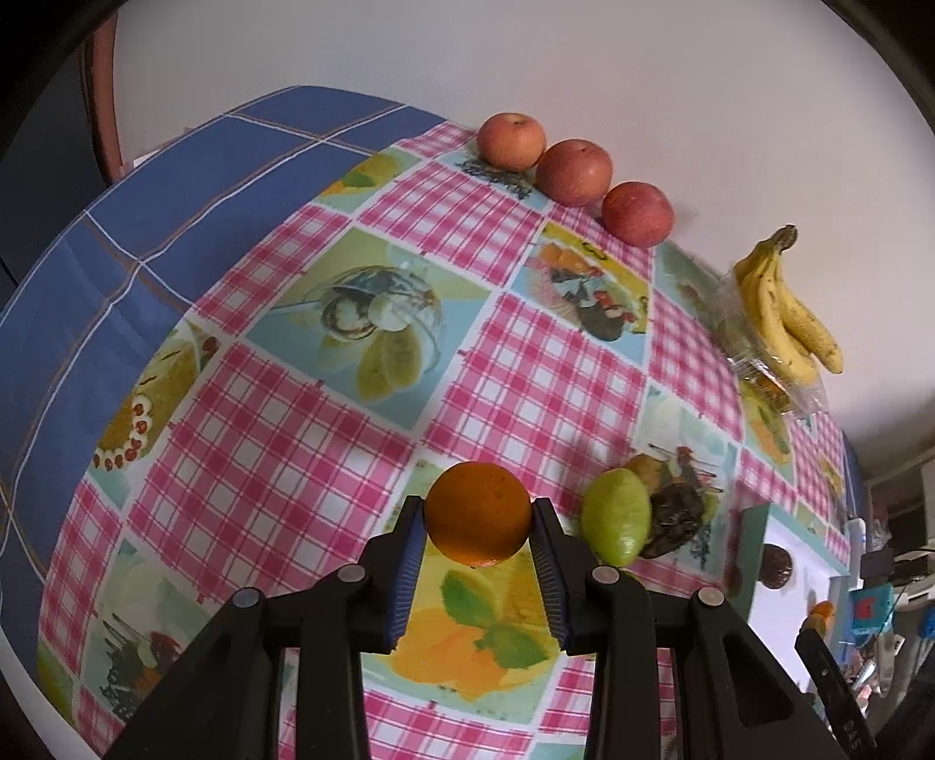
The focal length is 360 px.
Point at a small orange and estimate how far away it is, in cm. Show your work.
Position in the image: (478, 510)
Edge pixels: (424, 514), (531, 514)
Apparent span = 531 - 424 = 107 px
Actual span ≈ 3.2 cm
Distance = focal length × actual span / apparent span = 360 × 3.2 / 107 = 10.8 cm
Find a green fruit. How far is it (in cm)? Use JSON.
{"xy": [615, 510], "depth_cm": 15.8}
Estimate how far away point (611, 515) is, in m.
0.158
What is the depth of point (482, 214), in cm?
25.2
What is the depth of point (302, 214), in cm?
20.9
